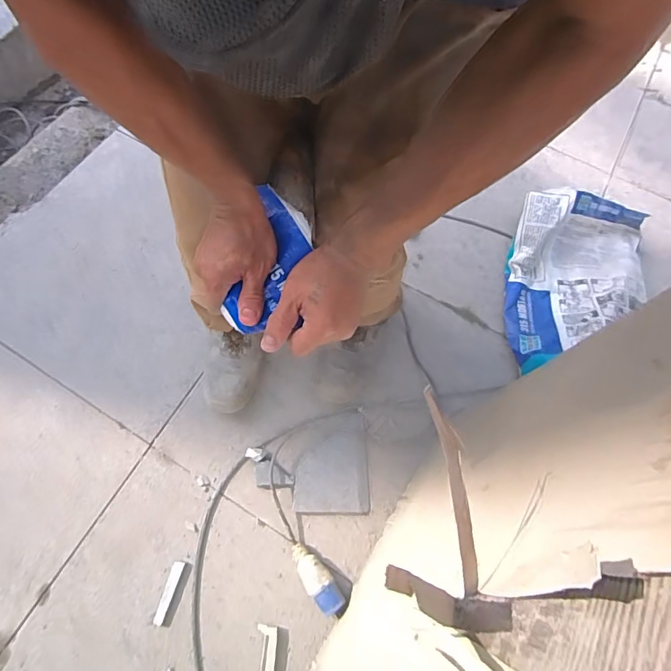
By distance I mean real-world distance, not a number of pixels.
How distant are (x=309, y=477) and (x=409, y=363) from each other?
0.32 m

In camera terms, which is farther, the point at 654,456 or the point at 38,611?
the point at 38,611

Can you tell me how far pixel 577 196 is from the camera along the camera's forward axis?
3.486 ft

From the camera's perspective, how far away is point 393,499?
0.91 metres

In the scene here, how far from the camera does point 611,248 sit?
1.13 metres

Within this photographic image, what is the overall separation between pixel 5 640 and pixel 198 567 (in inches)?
12.76

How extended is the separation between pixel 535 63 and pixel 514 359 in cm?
82.2

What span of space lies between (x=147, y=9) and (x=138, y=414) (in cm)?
80.8

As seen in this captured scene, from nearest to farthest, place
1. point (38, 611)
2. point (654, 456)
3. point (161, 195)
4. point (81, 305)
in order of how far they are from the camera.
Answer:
point (654, 456)
point (38, 611)
point (81, 305)
point (161, 195)

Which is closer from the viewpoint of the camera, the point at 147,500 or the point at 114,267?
the point at 147,500

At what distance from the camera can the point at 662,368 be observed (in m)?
0.38

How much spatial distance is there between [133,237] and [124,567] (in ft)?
2.26

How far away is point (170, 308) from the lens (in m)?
1.00

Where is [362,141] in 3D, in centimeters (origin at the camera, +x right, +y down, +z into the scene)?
(2.6, -19.7, 45.9)

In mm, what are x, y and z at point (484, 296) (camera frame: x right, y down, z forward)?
(336, -94, 1094)

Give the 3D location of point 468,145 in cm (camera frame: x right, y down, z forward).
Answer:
(9.6, -14.0, 34.0)

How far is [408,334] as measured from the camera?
105.3cm

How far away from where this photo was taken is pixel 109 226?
41.27 inches

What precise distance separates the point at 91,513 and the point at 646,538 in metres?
0.86

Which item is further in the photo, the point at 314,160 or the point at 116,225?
the point at 116,225

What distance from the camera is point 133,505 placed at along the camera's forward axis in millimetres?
847

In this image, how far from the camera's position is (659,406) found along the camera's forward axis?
35.3 cm

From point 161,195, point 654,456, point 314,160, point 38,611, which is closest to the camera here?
point 654,456
